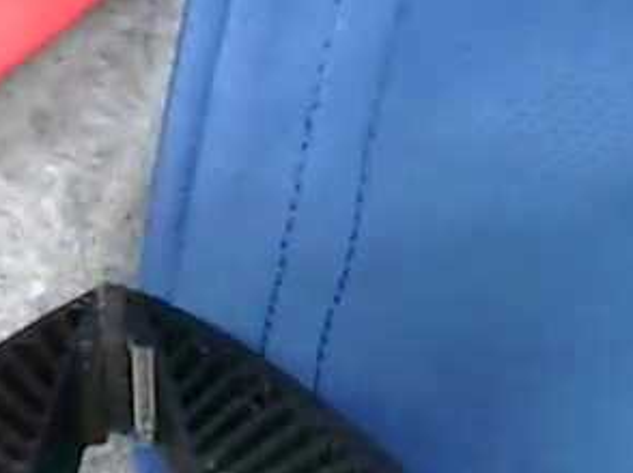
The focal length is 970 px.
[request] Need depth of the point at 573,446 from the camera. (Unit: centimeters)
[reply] 13.0
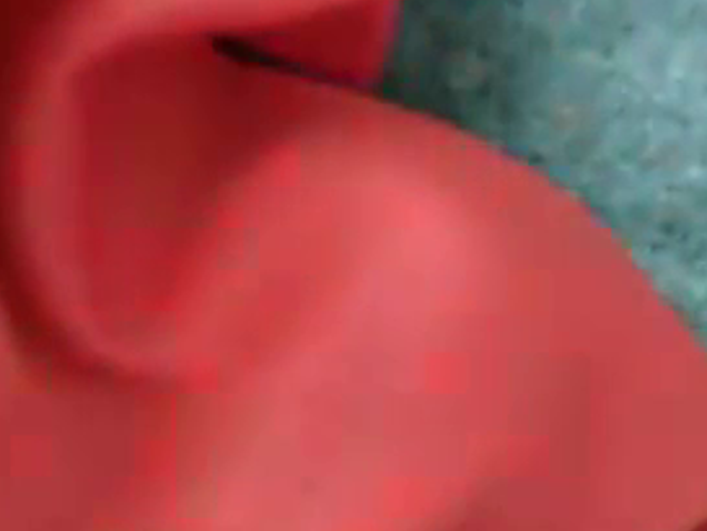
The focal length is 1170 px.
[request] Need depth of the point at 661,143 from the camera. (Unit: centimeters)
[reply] 11.5
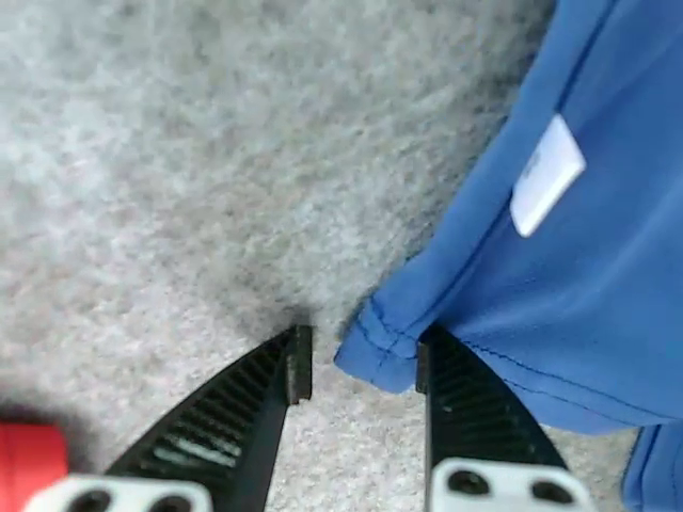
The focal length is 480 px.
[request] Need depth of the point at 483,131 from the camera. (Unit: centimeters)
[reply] 10.4
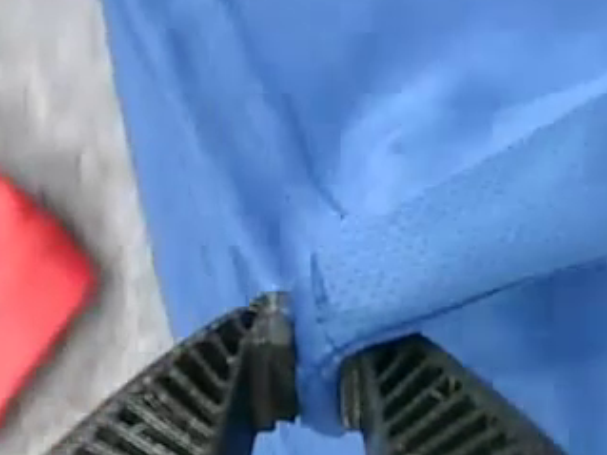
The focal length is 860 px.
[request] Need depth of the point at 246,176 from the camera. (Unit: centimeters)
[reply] 16.9
